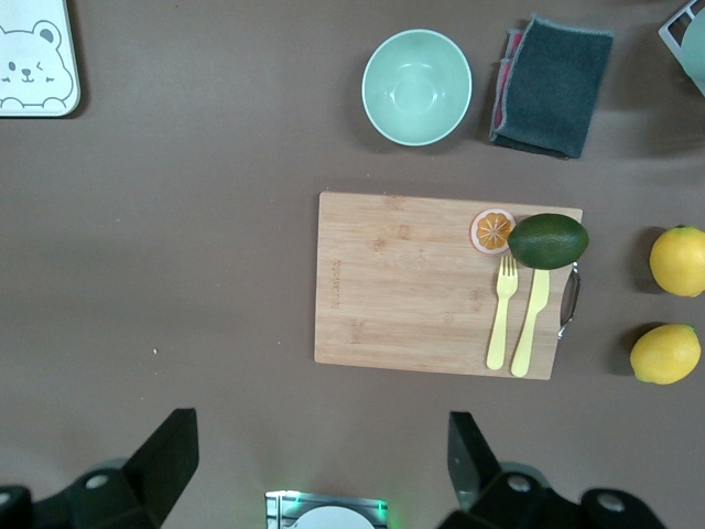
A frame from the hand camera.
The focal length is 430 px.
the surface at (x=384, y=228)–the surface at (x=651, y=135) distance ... 34.1 centimetres
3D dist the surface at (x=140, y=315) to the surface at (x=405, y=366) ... 38.9 centimetres
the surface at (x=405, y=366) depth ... 59.5 centimetres
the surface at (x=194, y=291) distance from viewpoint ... 60.0 centimetres
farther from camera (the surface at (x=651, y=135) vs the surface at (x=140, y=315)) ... the surface at (x=140, y=315)
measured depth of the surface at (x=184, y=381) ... 63.9 centimetres
